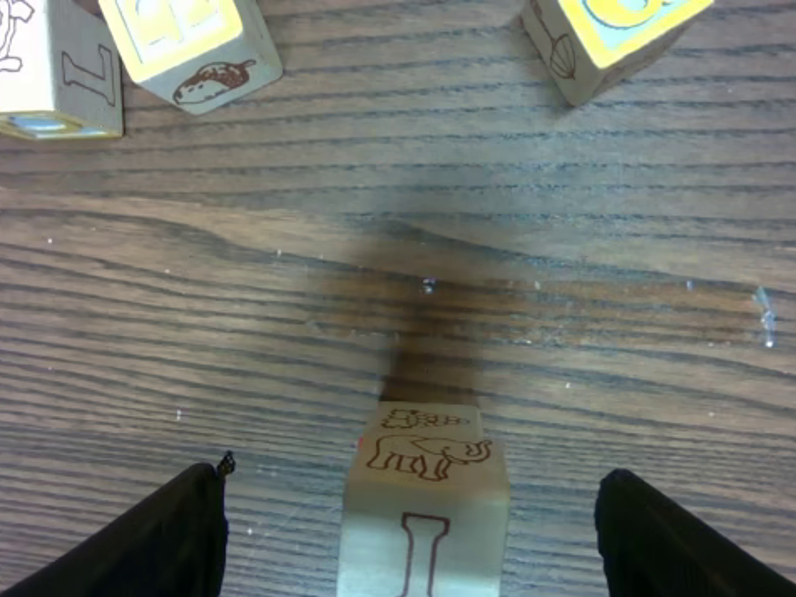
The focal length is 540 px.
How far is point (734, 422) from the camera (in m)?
0.15
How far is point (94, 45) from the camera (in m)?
0.15
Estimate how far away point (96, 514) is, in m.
0.17
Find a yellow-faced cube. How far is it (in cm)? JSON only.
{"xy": [599, 39], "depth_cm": 11.9}
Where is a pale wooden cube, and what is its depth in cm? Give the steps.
Pixel: (427, 492)
Endpoints: (344, 500), (508, 510)
Size in pixels = √((508 - 344)² + (510 - 500)²) = 164 px
Physical size ≈ 2.9 cm
Depth = focal length × physical size / size in pixels = 540 × 2.9 / 164 = 9.5 cm
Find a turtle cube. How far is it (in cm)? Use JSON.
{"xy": [25, 74], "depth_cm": 12.9}
